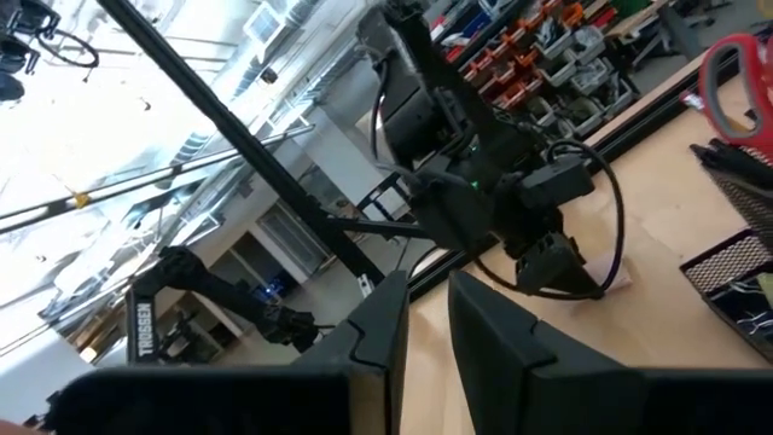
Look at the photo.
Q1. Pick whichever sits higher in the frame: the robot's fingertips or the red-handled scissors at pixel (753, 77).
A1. the red-handled scissors at pixel (753, 77)

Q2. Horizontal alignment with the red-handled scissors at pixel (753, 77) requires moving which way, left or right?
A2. right

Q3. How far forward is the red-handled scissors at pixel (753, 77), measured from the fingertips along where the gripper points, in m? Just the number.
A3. 0.158

